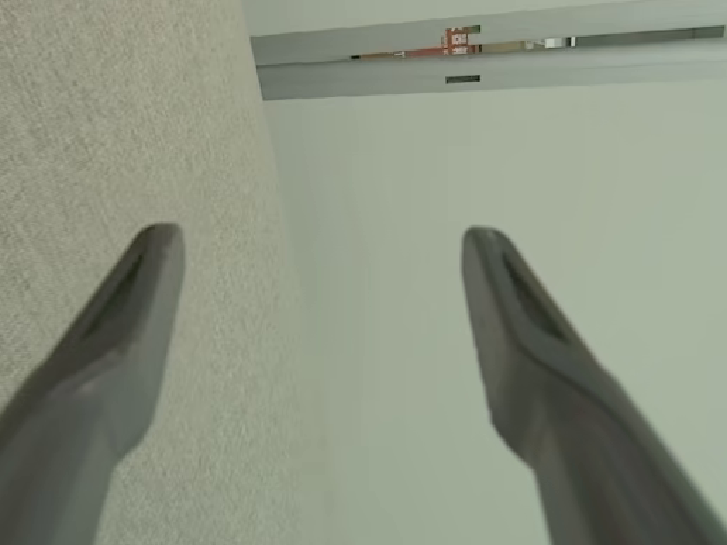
Estimate how far the spot at (307, 480) lies from the spot at (93, 397) in the physical scene. (Unit: centimetres) Number only. 40.7
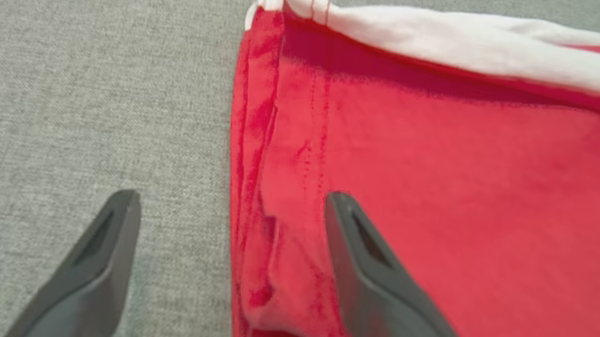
Estimate how far the spot at (568, 310) lies from the spot at (534, 78) in the physical scene. (Unit: centimetres) Number only. 6.9
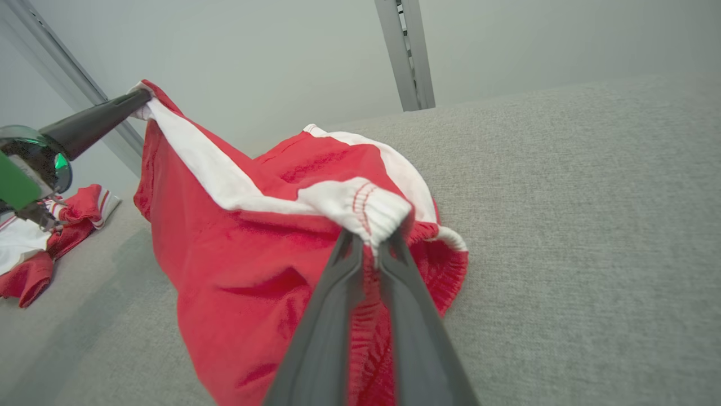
Estimate how far the spot at (392, 215) lies from the spot at (418, 363) in the physical scene. (Unit: centimetres) Number only. 4.6
